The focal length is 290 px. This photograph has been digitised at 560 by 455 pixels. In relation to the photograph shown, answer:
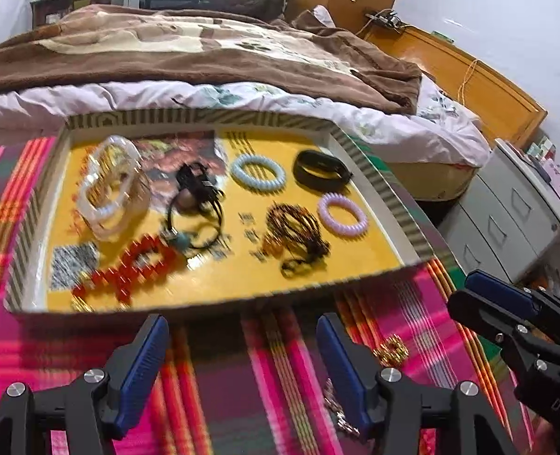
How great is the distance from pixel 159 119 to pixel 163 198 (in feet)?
0.377

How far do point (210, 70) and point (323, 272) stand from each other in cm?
59.9

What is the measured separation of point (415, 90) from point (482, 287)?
1.186m

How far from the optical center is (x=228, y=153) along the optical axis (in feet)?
0.975

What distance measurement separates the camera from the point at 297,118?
0.347 m

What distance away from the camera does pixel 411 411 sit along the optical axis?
0.196 feet

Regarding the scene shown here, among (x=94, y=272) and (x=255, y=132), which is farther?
(x=255, y=132)

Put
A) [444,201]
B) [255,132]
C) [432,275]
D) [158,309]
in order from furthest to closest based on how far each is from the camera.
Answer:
[444,201] > [255,132] > [432,275] > [158,309]

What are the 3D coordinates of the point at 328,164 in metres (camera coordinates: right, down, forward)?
(0.056, -0.071, 0.320)

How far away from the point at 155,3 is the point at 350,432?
9.065ft

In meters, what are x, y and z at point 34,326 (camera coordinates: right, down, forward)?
(-0.144, 0.058, 0.115)

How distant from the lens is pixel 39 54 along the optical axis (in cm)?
44.7

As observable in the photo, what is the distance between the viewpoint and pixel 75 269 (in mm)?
161

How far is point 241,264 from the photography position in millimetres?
207

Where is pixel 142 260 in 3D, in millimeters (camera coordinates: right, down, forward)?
(-95, 23, 182)

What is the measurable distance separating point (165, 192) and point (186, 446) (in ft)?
0.643

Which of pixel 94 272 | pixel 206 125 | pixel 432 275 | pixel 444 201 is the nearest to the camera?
pixel 94 272

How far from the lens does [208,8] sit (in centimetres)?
174.8

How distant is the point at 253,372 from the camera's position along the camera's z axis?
0.524 feet

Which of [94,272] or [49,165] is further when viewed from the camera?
[49,165]

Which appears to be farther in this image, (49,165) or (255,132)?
(255,132)

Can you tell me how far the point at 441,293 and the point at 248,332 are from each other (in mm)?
205

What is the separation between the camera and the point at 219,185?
0.257 m
